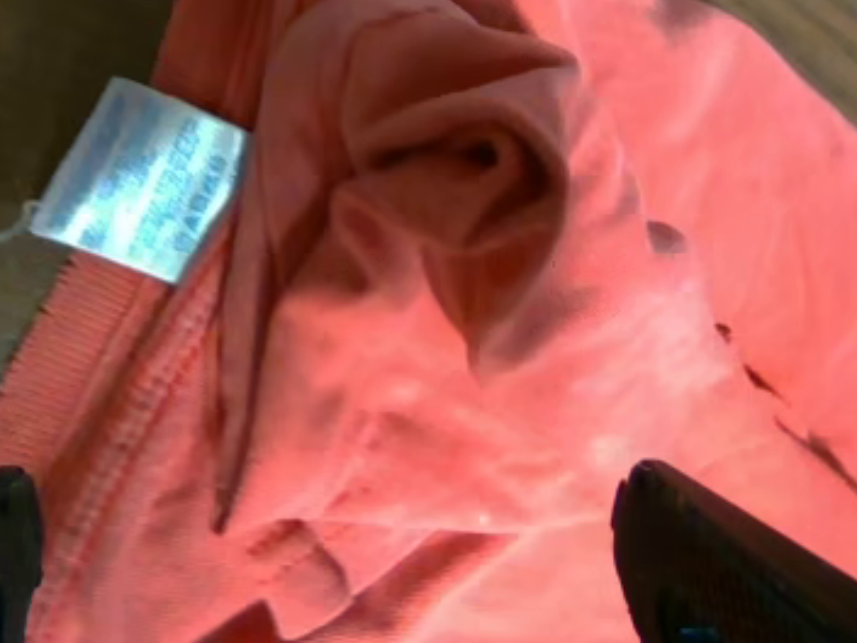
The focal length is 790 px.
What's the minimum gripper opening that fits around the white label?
1.1in, roughly.
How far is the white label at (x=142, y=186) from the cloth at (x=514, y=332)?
Straight line: 2.9in.
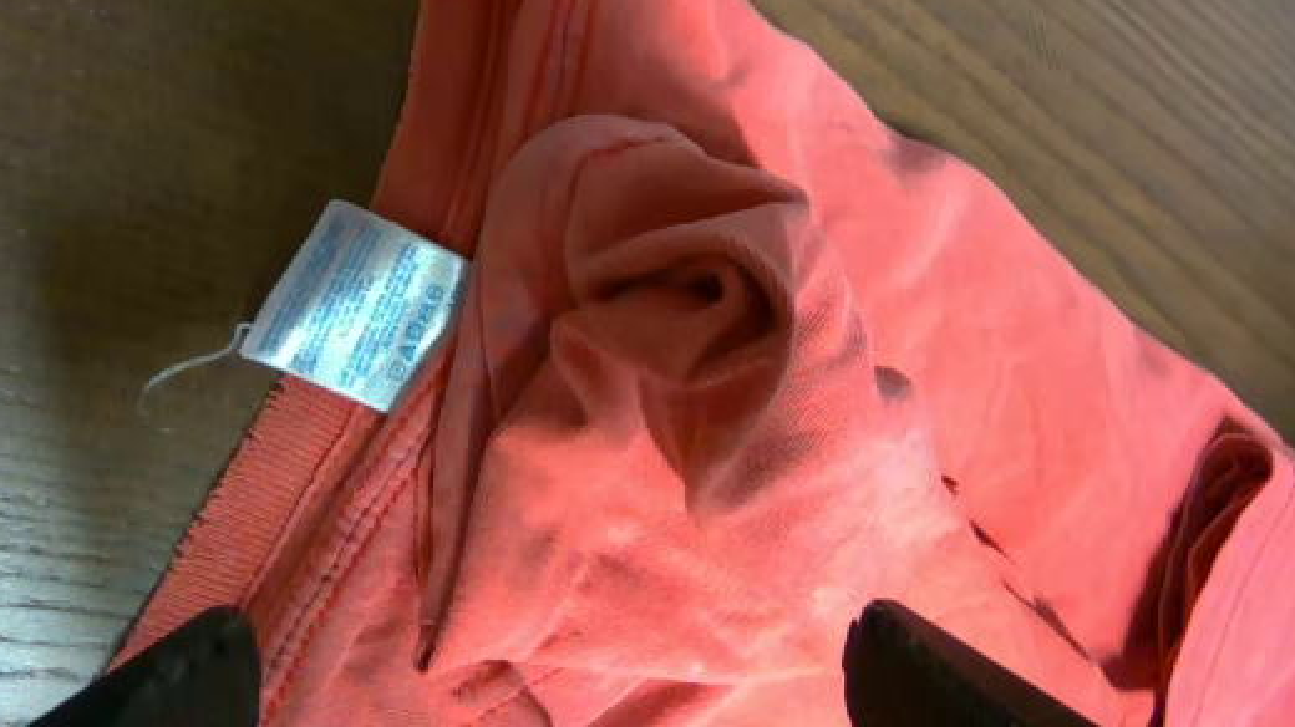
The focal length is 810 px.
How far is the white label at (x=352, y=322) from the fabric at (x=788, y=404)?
Straight line: 3.0in.
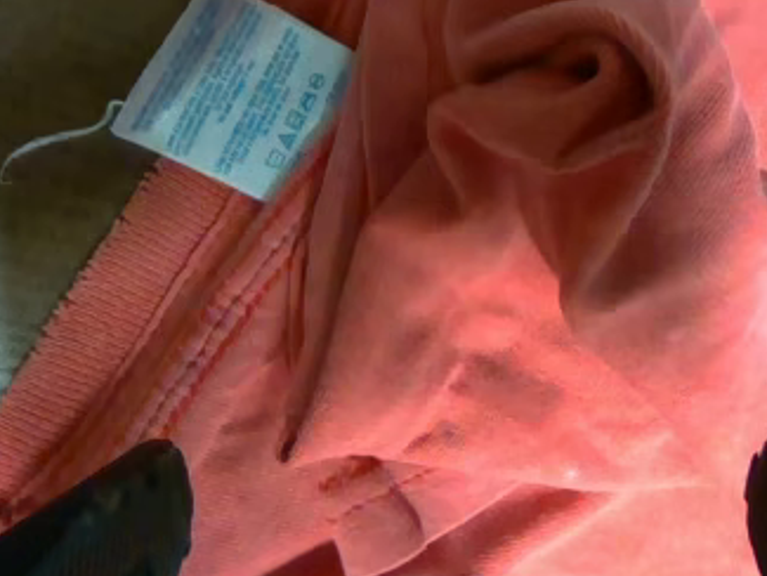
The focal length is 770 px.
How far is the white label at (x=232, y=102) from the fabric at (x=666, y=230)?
Straight line: 3.0in.
